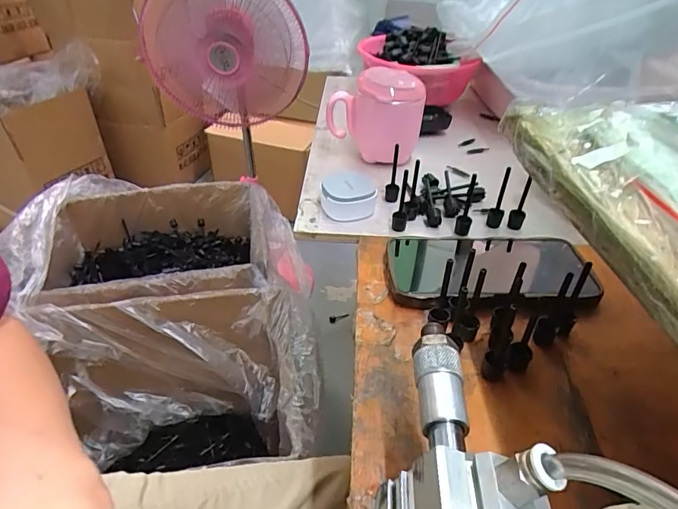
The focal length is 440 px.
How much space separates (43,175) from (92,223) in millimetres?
972

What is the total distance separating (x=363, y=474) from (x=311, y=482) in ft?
0.613

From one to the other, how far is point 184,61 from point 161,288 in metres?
0.523

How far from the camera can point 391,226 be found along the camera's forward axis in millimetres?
438

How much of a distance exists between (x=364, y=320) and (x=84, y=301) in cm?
59.6

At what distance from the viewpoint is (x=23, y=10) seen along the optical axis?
74.69 inches

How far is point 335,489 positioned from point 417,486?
28.2 centimetres

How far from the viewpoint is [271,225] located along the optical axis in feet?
3.489

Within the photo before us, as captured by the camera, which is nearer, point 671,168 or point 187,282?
point 671,168

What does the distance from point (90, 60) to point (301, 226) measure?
4.975 ft

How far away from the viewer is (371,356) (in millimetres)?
313

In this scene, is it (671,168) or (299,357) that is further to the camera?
(299,357)

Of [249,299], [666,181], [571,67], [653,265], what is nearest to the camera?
[653,265]

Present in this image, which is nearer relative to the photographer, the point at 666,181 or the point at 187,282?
the point at 666,181

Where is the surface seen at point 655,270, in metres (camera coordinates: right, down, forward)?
(0.122, 0.006, 0.172)

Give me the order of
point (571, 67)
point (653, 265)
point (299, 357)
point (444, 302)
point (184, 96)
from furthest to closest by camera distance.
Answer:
1. point (184, 96)
2. point (299, 357)
3. point (571, 67)
4. point (444, 302)
5. point (653, 265)

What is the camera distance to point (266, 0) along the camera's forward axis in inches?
35.02

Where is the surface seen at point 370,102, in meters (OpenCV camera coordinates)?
(0.035, -0.170, 0.501)

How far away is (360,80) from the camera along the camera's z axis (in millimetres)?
498

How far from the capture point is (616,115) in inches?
9.60

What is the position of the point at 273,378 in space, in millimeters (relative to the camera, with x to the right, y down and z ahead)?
(-113, 215, 770)

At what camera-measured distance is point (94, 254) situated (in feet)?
3.448

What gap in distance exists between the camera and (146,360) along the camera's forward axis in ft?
2.484
